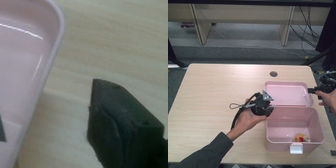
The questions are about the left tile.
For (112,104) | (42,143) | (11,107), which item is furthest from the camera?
(42,143)

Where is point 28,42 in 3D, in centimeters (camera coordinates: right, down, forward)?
(-4.2, -3.1, 20.0)

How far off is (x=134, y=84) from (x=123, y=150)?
0.577 ft

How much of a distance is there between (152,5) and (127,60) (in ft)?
0.214

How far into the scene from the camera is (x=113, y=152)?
86 mm

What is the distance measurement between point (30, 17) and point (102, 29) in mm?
90

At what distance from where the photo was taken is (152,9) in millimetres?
282

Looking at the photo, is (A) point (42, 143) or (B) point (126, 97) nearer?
(B) point (126, 97)

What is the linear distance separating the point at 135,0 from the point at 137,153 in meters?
0.231

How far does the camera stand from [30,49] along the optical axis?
0.653 ft

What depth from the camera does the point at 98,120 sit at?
0.096 metres

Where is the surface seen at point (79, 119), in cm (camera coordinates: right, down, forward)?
(-0.5, 3.0, 23.5)

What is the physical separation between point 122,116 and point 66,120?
154 mm

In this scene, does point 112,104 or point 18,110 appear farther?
point 18,110

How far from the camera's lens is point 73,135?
0.755 feet

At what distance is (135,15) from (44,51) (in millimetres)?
116

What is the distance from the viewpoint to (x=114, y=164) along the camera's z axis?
0.085m

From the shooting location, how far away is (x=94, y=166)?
22.4 cm

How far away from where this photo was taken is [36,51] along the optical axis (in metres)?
0.200

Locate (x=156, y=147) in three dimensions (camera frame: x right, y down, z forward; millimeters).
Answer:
(18, 17, 78)

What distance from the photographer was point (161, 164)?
3.01 inches

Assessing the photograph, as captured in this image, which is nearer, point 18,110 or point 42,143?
point 18,110

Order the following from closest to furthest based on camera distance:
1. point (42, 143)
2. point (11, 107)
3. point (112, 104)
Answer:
point (112, 104)
point (11, 107)
point (42, 143)
